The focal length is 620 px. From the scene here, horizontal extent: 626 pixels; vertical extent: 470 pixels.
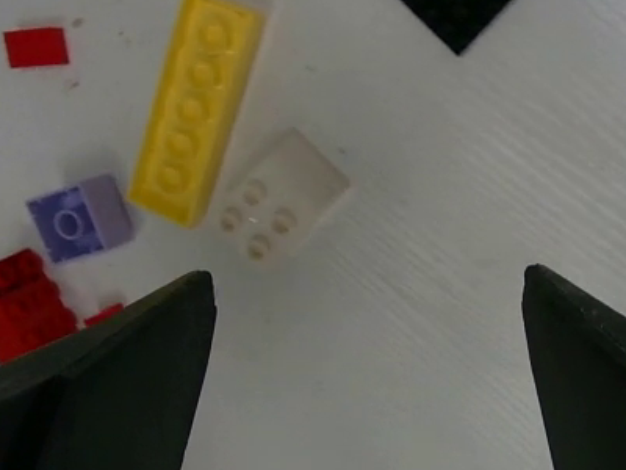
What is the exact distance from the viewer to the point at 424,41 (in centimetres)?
23.0

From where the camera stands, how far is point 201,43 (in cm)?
25.1

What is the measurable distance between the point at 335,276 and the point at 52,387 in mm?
191

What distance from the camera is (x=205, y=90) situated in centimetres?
25.4

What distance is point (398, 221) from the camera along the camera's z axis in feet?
0.84

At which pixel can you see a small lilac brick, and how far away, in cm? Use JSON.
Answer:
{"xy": [80, 218], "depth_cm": 28.0}

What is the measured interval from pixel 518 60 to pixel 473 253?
0.257ft

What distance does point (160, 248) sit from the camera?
29.6 centimetres

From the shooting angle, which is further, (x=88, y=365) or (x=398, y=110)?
(x=398, y=110)

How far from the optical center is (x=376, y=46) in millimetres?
237

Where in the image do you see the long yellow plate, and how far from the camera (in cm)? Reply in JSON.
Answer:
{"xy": [199, 102], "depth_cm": 25.8}

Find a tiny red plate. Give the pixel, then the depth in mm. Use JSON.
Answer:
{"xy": [36, 46], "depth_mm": 278}

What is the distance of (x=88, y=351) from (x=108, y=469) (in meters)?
0.02

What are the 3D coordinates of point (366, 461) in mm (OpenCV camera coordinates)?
(26, 106, 294)

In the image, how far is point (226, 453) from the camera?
31.9 cm

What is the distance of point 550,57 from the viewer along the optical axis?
21.7cm

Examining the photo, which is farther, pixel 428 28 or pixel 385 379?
pixel 385 379

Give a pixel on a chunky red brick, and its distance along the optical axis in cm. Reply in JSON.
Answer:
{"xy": [19, 301], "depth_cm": 30.1}

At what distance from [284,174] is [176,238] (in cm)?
6.9

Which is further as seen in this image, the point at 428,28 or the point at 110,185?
the point at 110,185

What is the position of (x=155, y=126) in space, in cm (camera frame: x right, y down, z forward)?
(-6.5, -4.6, 26.7)

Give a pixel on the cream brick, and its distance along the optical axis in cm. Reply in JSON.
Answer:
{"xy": [280, 196], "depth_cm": 25.1}
